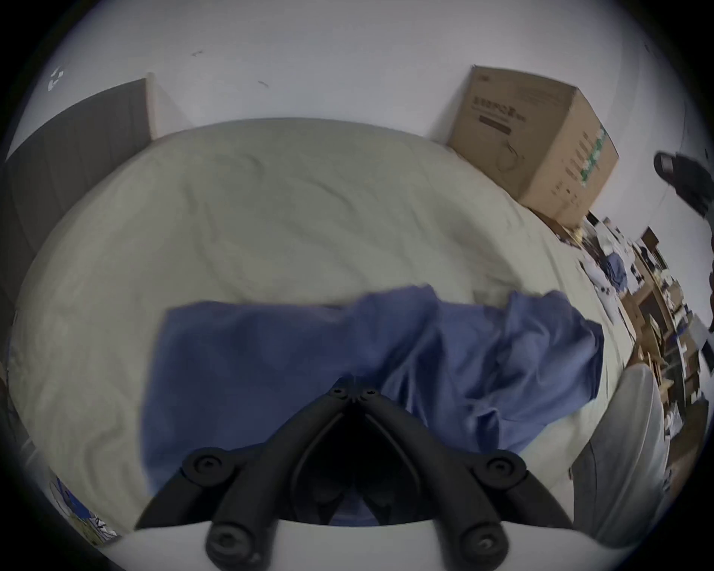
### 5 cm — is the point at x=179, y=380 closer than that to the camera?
No

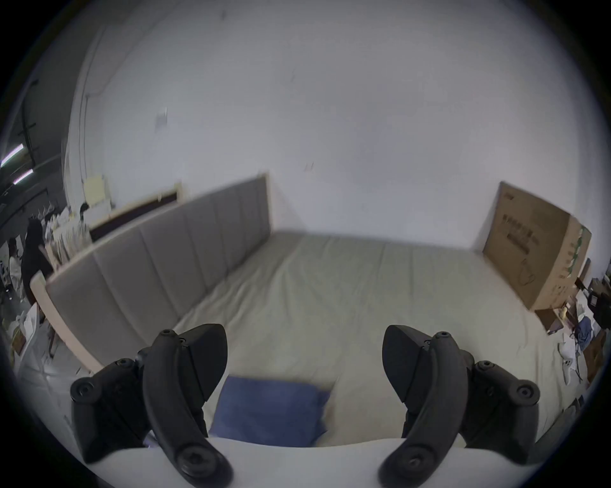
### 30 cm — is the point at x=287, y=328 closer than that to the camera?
No

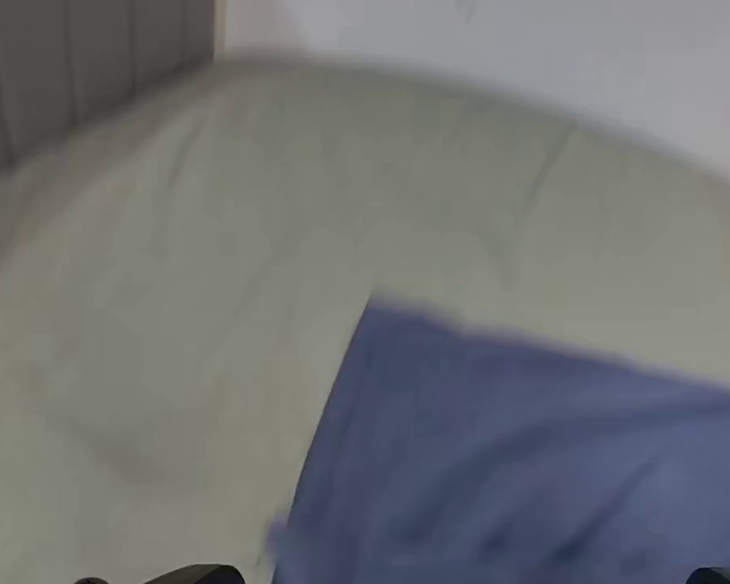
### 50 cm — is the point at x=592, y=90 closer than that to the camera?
No

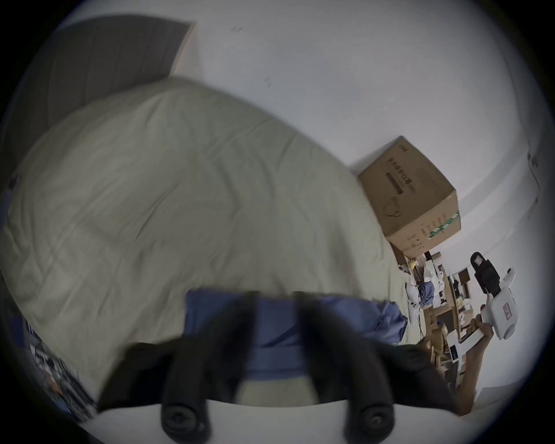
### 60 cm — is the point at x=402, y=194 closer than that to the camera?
No

